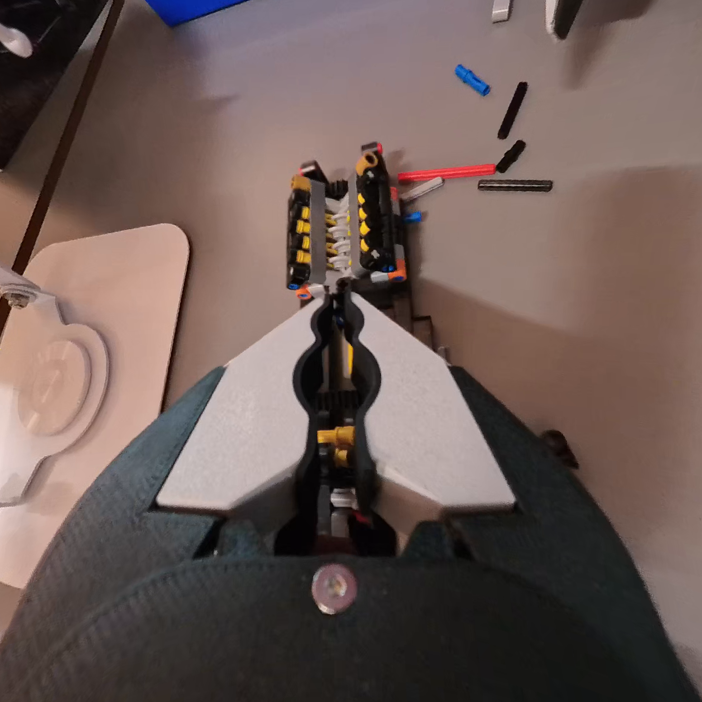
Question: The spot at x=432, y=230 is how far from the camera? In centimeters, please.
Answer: 18 centimeters.

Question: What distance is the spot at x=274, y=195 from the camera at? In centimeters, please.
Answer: The spot at x=274, y=195 sits about 22 centimeters away.

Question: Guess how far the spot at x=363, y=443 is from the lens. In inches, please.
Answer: Roughly 3 inches.

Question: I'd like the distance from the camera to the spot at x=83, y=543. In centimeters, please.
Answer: Estimated at 6 centimeters.

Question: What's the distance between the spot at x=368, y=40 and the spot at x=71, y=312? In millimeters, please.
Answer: It's about 272 millimeters.

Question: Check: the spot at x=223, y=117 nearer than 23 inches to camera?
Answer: yep

